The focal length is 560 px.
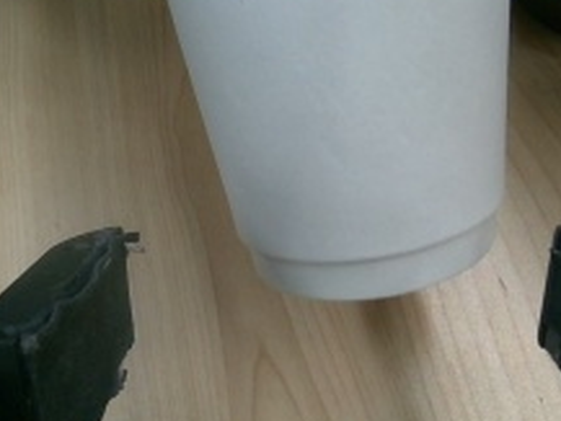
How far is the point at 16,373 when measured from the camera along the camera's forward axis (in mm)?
64

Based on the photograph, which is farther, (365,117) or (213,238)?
(213,238)

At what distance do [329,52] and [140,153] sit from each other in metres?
0.141

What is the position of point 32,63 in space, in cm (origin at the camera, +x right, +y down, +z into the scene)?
(-11.2, -6.6, 25.6)

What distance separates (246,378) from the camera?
6.95 inches

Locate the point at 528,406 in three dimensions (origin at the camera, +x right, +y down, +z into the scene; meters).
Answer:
(0.073, 0.058, 0.160)

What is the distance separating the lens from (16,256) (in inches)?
8.29

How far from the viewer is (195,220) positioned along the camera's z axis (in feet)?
0.675

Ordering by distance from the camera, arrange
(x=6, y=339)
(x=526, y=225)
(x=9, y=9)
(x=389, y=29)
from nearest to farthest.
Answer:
(x=6, y=339)
(x=389, y=29)
(x=526, y=225)
(x=9, y=9)

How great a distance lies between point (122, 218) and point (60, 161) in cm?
4.1

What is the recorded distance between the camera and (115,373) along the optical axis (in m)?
0.086

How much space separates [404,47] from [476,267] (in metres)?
0.105

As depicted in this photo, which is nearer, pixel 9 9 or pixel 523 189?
pixel 523 189

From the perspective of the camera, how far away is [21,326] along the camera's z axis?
0.066 m

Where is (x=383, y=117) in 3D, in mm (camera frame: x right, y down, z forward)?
(19, -17, 102)

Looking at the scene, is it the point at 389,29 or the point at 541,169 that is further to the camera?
the point at 541,169

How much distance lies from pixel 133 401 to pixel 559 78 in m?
0.191

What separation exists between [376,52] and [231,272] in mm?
113

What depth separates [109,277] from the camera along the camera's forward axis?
0.085m

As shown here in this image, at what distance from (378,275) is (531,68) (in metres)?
0.142

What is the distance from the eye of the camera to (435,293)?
180 millimetres

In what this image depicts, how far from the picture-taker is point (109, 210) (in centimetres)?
21.4

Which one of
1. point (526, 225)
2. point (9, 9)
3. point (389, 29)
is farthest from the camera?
point (9, 9)
